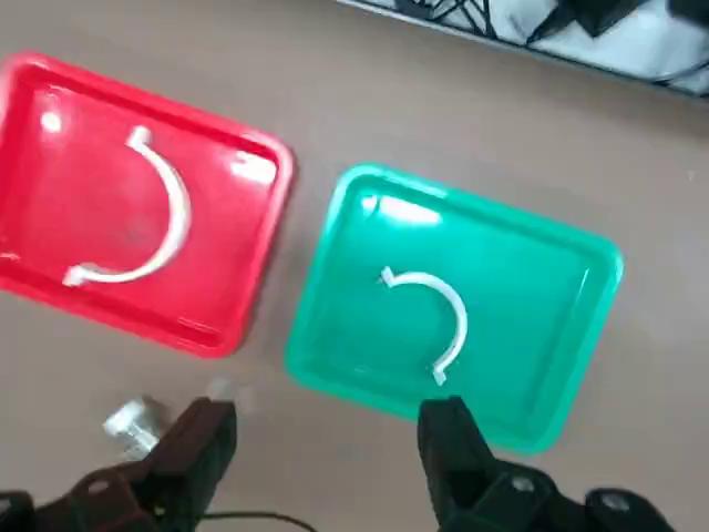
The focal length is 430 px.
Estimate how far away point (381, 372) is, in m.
0.517
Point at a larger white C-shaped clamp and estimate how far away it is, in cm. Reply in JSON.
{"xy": [180, 212], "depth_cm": 49.6}
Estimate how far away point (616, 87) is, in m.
0.474
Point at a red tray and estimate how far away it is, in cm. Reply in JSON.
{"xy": [227, 311], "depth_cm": 51.1}
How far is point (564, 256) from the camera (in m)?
0.497
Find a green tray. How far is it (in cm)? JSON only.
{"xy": [532, 378], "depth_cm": 51.5}
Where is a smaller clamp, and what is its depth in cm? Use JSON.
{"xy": [456, 311], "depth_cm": 50.1}
